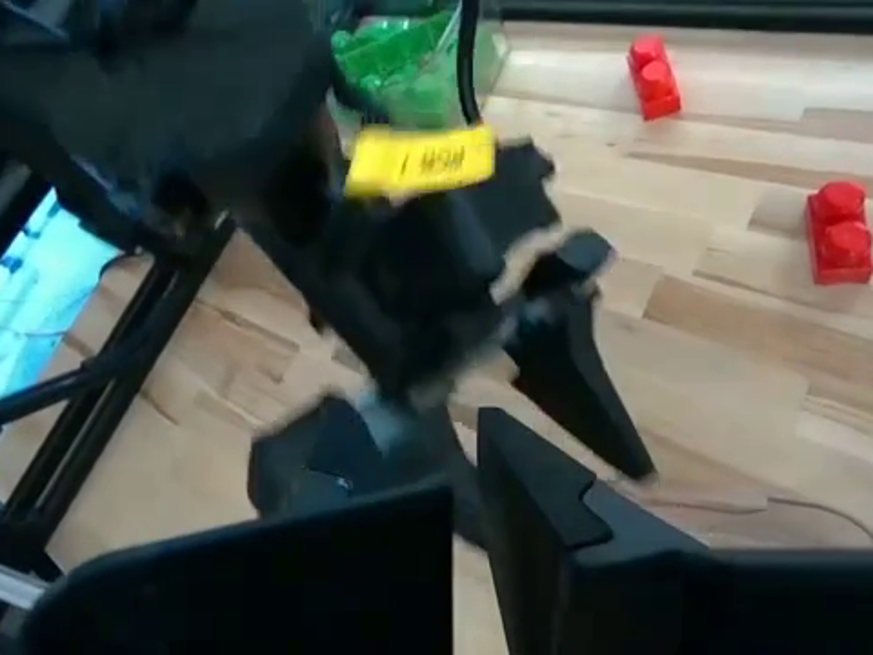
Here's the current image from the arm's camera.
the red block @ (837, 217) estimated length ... 6.6 centimeters.
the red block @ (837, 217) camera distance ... 38.6 centimeters.
